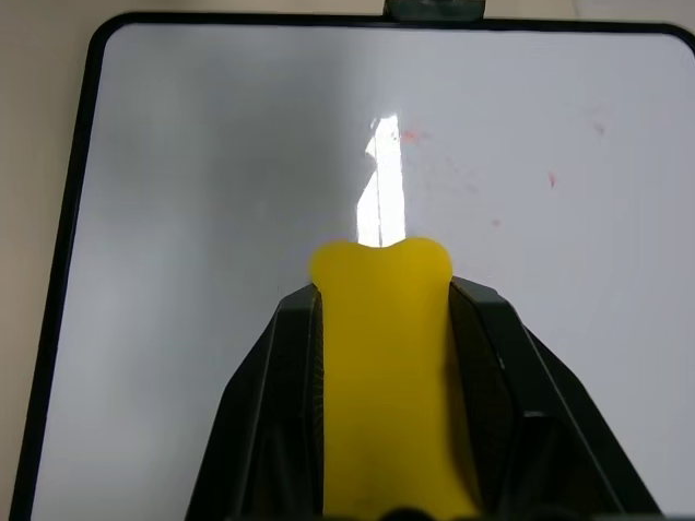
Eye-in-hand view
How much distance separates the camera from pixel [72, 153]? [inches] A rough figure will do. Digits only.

5

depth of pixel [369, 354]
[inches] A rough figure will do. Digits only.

3

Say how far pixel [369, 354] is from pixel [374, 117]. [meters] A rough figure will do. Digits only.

0.07

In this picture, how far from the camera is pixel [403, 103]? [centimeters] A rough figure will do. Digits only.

13

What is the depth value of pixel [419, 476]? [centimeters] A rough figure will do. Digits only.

8

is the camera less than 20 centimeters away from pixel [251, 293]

yes

